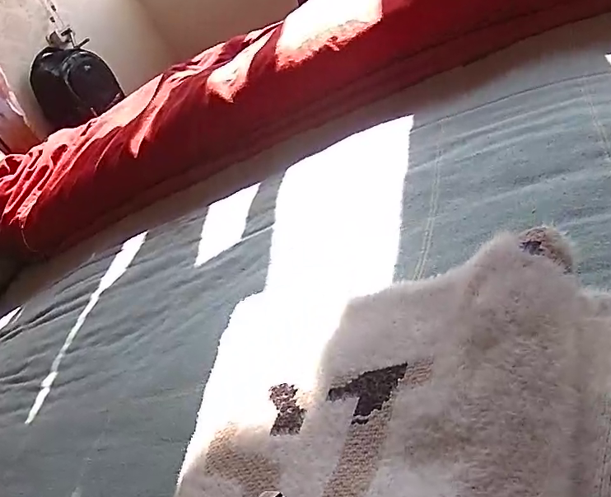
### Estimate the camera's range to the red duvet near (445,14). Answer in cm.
Approximately 78.3 cm

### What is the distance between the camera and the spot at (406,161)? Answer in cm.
Approximately 63.2 cm

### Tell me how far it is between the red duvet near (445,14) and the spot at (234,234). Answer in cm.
Approximately 40.5 cm

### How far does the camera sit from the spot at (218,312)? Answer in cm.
Approximately 60.1 cm

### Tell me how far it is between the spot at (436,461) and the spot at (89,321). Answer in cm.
Approximately 68.9 cm

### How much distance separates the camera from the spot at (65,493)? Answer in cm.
Approximately 49.9 cm

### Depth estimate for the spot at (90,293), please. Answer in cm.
Approximately 89.8 cm

